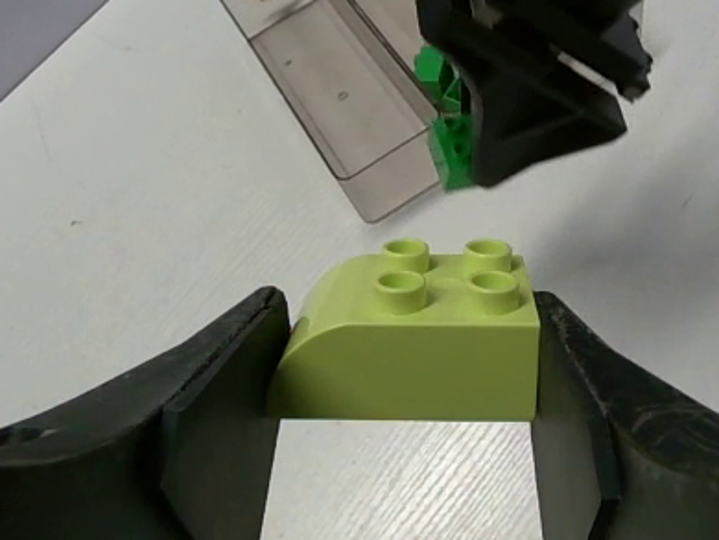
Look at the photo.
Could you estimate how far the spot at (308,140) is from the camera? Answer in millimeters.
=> around 546 mm
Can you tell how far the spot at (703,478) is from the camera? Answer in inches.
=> around 1.9 in
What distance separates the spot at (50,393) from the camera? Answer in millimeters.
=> around 517 mm
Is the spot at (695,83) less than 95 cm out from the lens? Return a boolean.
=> true
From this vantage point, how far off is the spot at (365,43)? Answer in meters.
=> around 0.570 m
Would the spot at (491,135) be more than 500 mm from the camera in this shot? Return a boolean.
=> false
